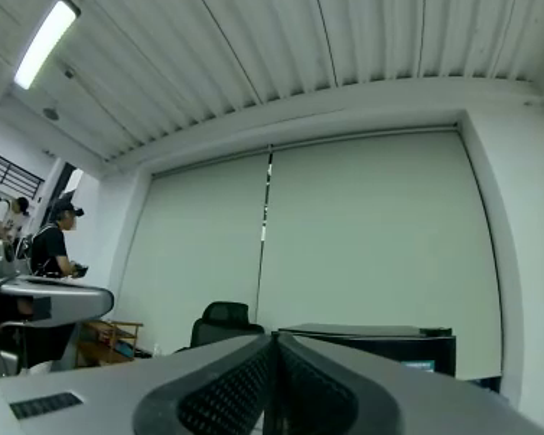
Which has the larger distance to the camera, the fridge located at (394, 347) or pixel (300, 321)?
pixel (300, 321)
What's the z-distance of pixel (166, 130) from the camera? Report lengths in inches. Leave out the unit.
97.8
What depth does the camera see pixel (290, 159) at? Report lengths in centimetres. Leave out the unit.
202.8
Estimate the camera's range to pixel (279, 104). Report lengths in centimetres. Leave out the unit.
199.5
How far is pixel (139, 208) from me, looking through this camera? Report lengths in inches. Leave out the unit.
101.3
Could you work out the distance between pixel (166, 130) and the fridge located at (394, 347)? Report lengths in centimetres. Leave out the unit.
296.3
